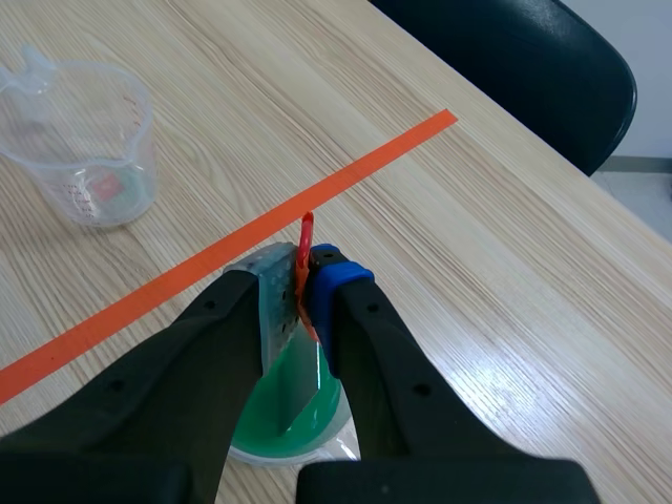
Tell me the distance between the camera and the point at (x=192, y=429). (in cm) 7.6 cm.
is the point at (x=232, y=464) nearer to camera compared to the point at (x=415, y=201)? Yes.
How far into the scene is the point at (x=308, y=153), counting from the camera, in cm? 38.3 cm.
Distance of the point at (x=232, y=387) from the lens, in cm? 9.4 cm.
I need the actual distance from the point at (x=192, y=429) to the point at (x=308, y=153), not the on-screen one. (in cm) 33.0 cm.
